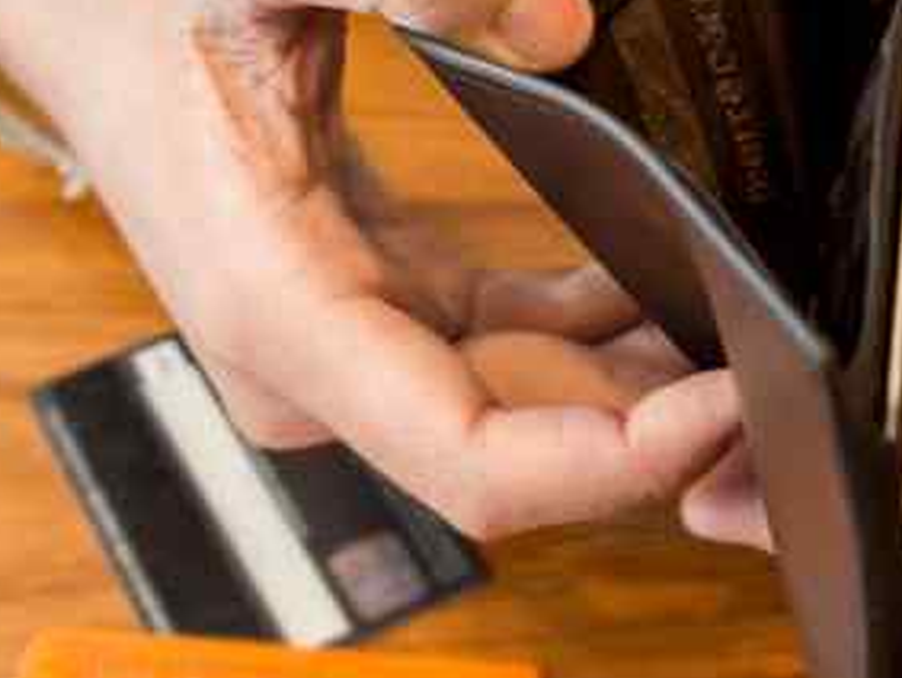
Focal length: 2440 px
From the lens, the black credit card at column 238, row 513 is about 0.373 m away.
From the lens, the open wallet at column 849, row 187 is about 0.305 m away.
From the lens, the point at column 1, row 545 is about 0.365 m away.
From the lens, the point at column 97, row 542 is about 0.367 m away.
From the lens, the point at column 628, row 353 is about 0.360 m away.
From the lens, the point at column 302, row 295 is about 0.332 m away.
